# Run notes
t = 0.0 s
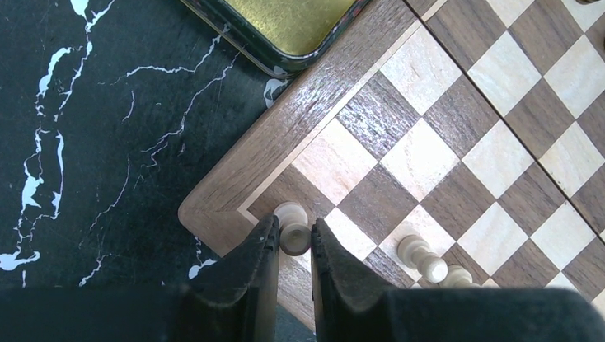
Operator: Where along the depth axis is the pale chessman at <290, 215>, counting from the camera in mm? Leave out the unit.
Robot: 160
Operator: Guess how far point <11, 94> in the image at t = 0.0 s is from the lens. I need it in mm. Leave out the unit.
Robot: 167
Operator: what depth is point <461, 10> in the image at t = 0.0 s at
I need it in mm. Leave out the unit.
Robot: 166
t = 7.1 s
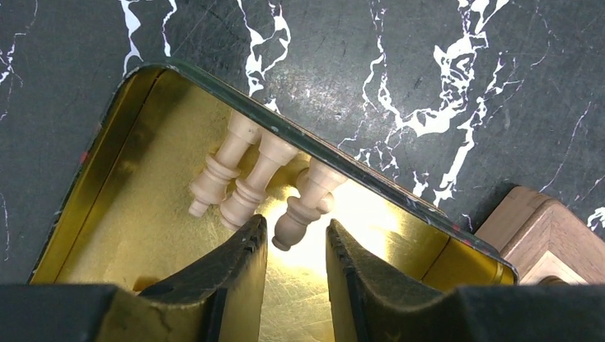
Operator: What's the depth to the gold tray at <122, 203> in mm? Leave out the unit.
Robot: 162
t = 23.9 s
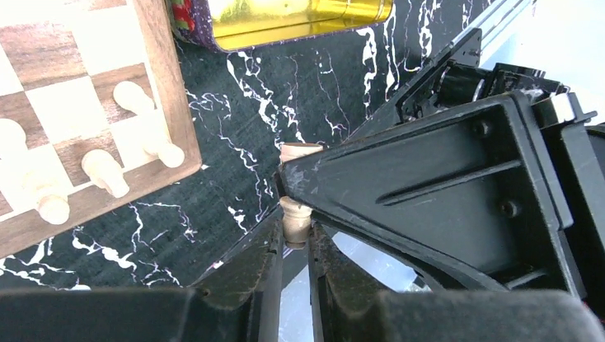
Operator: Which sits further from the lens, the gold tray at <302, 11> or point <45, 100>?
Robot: gold tray at <302, 11>
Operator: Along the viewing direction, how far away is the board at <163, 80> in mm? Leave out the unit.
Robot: 221
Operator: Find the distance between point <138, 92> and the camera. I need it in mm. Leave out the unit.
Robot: 207
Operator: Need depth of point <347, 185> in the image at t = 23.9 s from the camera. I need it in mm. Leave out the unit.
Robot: 123
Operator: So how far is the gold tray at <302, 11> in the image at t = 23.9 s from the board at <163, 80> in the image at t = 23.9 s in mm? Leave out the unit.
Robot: 141
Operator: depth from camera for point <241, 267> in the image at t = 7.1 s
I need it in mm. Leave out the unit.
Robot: 88
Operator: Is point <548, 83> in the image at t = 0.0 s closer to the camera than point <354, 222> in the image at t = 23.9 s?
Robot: no
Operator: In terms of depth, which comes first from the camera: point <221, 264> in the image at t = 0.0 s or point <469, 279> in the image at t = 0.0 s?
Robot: point <221, 264> in the image at t = 0.0 s
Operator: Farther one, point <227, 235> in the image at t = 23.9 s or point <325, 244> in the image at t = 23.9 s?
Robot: point <227, 235> in the image at t = 23.9 s
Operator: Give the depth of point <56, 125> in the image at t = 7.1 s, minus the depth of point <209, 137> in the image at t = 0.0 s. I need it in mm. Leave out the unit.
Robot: -32
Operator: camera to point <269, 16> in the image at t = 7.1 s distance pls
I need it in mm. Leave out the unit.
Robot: 155
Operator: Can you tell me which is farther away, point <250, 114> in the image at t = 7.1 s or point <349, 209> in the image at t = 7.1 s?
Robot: point <349, 209> in the image at t = 7.1 s
